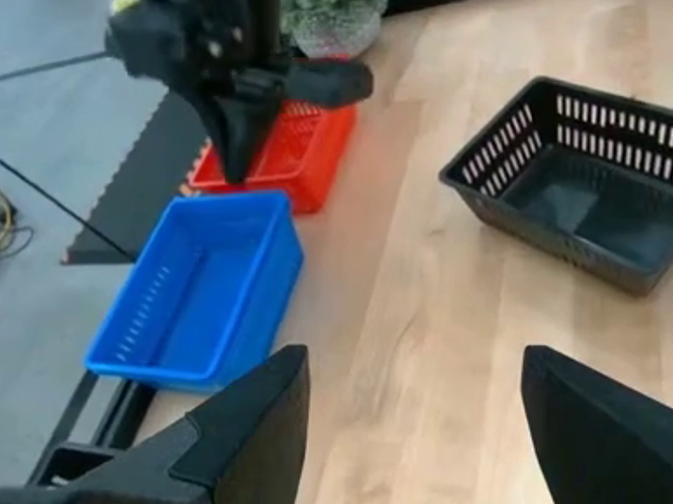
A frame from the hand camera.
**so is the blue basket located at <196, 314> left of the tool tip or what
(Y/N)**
Y

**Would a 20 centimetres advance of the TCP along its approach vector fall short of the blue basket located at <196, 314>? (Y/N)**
Y

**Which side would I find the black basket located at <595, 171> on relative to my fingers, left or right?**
Right

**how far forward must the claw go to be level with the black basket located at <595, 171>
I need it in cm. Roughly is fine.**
Around 31 centimetres

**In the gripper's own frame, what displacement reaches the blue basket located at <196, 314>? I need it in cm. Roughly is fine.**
Left by 15 centimetres, down by 13 centimetres, forward by 32 centimetres

